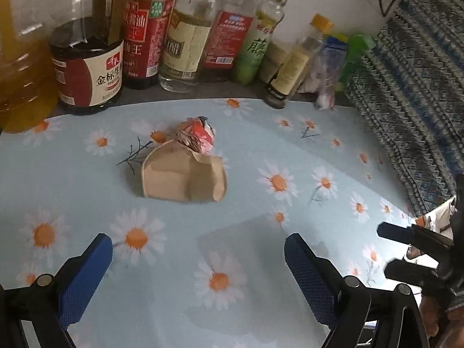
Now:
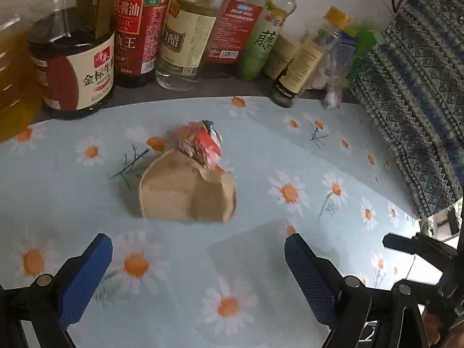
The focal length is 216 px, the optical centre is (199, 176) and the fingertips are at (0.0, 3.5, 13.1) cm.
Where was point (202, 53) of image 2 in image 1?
[199, 59]
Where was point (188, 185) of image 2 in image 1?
[184, 166]
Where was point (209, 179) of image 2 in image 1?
[201, 160]
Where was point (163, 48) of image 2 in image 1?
[165, 55]
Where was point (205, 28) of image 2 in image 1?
[201, 37]
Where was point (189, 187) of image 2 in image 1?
[185, 169]
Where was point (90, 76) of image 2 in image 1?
[102, 77]
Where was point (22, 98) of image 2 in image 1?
[40, 95]
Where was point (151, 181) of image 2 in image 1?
[152, 162]
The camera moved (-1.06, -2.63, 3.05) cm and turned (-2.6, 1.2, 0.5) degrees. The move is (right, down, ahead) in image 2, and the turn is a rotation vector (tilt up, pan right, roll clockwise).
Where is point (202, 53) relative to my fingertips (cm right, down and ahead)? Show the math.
Match in image 1: (199, 59)
Lens distortion: too large to triangulate
Estimated depth ≈ 23.5 cm
Right of the camera ≈ 0.3 cm
Down from the camera ≈ -15.2 cm
From the fingertips = (right, down, depth) − fingertips = (0.3, -15.2, 23.5) − (0.0, 3.5, 13.1) = (0.3, -18.7, 10.4) cm
Between the fingers? no
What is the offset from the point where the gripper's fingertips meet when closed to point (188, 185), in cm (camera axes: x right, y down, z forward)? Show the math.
Match in image 1: (184, 166)
Lens distortion: small
Corrected for the turn = (184, 166) rotated by (2.6, -1.2, -0.5) degrees = (179, 156)
Shift in y = 156 − 185 = -29 px
Pixels from centre = 156 − 176 = -20 px
Depth = (focal length × move down − pixels from centre × move ahead) ÷ shift = (216 × (-2.63) − (-20) × 3.05) ÷ (-29) = (-568.08 − (-61)) ÷ (-29) = -507.08 ÷ (-29) = 17.5 cm
Right of the camera = (x − centre x) × depth ÷ focal length = (188 − 199) × 17.5 ÷ 216 = -0.9 cm
Down from the camera = (y − centre y) × depth ÷ focal length = (185 − 176) × 17.5 ÷ 216 = 0.7 cm
From the fingertips = (right, down, depth) − fingertips = (-0.9, 0.7, 17.5) − (0.0, 3.5, 13.1) = (-0.9, -2.8, 4.4) cm
Between the fingers? no
